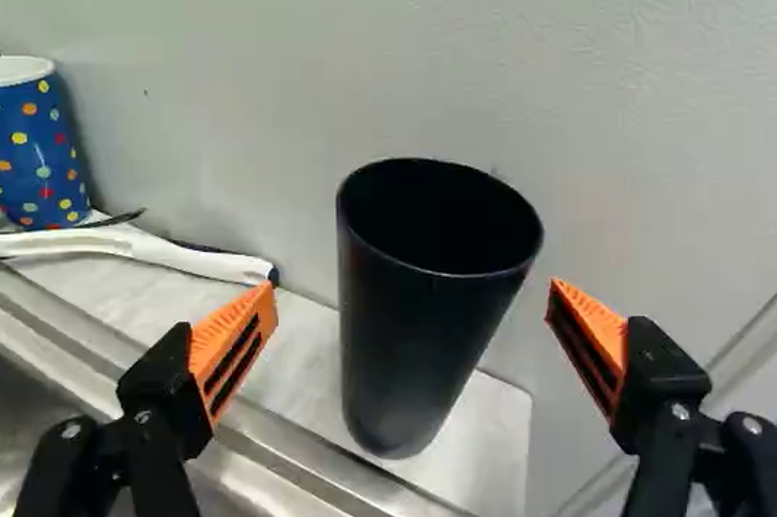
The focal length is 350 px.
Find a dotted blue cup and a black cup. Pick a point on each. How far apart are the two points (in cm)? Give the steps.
Dotted blue cup: at (31, 128), depth: about 27.3 cm
Black cup: at (439, 242), depth: about 19.7 cm
Gap across the image: about 33.3 cm
Depth gap = 27.3 - 19.7 = 7.6 cm
Straight-line distance = sqrt(gap across the image^2 + depth gap^2) = sqrt(33.3^2 + 7.6^2) = 34.2 cm
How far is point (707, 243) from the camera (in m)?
0.174
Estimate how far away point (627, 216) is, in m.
0.182
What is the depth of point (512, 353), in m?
0.256
